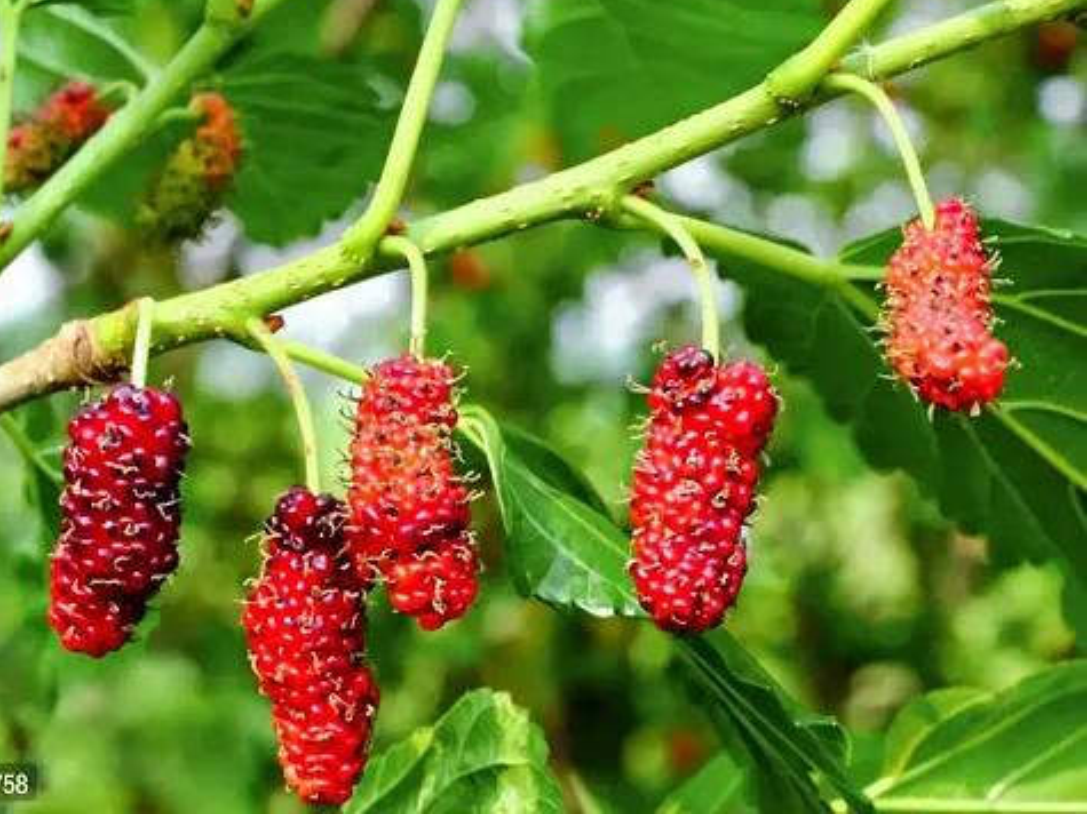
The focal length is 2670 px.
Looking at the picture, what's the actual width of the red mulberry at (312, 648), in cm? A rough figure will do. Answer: about 1 cm
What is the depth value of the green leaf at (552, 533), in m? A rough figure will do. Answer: about 0.27 m
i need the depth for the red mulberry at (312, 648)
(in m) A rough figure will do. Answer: about 0.24 m
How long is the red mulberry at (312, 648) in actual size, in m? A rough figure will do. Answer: about 0.03 m
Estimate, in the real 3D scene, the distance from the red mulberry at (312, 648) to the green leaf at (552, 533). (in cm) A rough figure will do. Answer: about 4 cm
